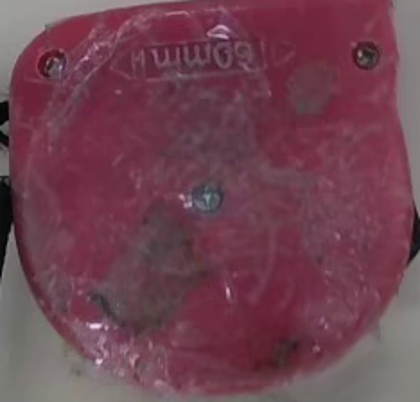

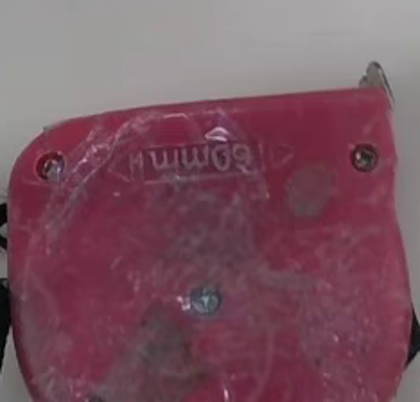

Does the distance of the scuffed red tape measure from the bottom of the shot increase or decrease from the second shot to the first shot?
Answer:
increase
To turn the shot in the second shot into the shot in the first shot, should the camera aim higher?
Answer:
no
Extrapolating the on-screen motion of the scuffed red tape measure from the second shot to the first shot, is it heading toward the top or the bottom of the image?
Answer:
the top
